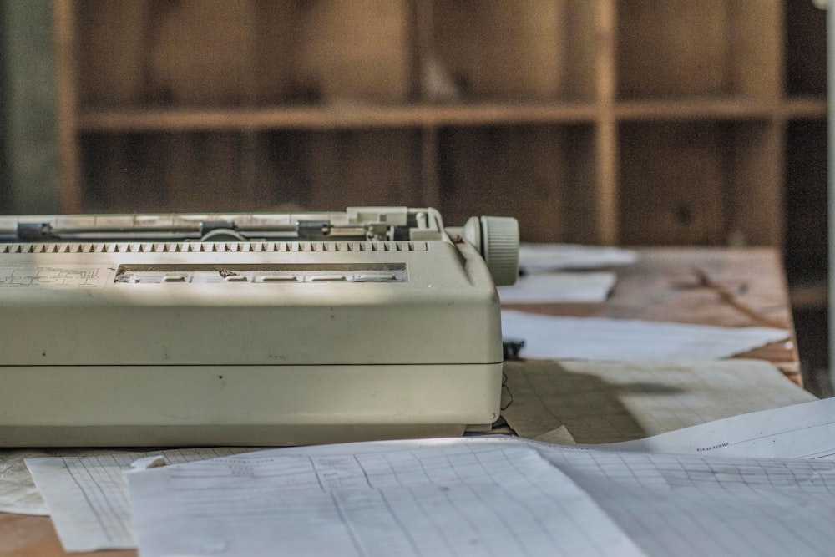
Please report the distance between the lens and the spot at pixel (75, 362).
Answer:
75.0 centimetres, roughly.
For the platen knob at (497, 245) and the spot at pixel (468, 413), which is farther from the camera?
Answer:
The platen knob at (497, 245) is the farther one.
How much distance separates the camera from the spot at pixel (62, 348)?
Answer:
The spot at pixel (62, 348) sits about 75.1 centimetres away.
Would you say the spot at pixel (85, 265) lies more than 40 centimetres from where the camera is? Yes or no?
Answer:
Yes.
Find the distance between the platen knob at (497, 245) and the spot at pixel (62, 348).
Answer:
28.6 centimetres
